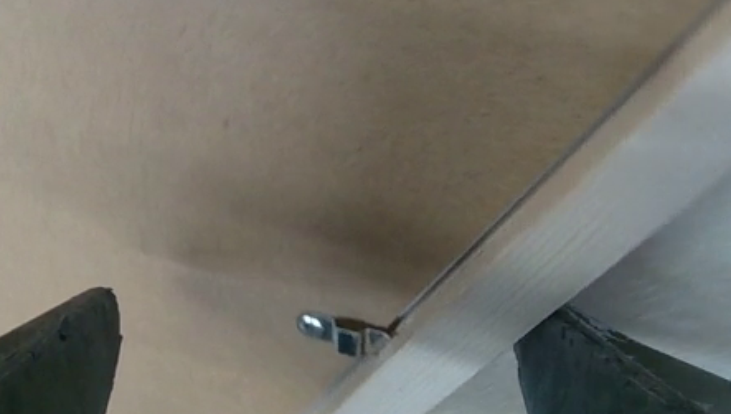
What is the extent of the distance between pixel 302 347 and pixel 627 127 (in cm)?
9.5

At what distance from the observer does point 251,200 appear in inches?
6.08

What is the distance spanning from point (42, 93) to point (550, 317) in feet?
0.384

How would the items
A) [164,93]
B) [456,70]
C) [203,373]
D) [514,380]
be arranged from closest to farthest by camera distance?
[456,70] → [164,93] → [514,380] → [203,373]

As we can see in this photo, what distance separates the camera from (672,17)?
11.1cm

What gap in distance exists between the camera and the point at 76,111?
6.10 inches

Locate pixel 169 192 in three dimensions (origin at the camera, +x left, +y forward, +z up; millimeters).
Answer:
(45, 161, 3)

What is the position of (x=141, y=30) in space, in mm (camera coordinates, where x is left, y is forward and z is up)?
(45, 139, 35)

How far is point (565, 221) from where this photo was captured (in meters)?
0.131

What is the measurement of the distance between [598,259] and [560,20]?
4.5 centimetres

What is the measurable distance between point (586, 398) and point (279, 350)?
0.090m

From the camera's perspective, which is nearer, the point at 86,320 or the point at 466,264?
the point at 86,320

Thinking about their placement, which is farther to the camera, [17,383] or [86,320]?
[86,320]

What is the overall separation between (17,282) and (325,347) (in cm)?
9.2

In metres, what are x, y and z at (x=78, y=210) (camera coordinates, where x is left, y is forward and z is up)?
(0.071, 0.173, -0.001)

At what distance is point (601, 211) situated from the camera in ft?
0.421

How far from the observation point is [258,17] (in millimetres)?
129

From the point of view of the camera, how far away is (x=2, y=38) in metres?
0.150

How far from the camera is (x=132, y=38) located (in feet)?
0.460

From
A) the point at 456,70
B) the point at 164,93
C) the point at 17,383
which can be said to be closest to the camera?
the point at 17,383

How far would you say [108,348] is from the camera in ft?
0.449

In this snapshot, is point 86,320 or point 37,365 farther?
point 86,320
